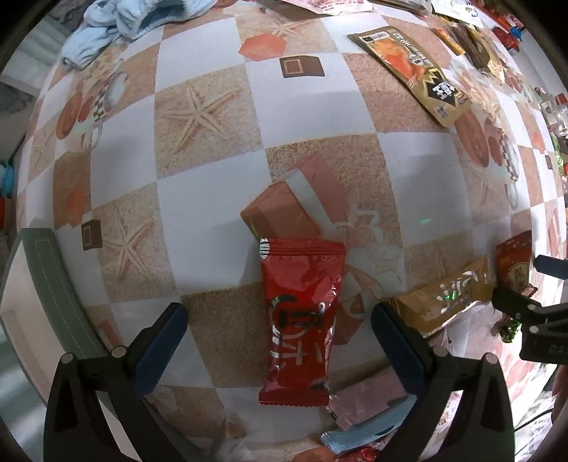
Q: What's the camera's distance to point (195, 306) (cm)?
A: 11.6 cm.
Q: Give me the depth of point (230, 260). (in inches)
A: 4.5 in.
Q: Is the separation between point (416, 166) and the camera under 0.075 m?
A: Nope.
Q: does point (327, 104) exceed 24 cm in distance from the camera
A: Nope.
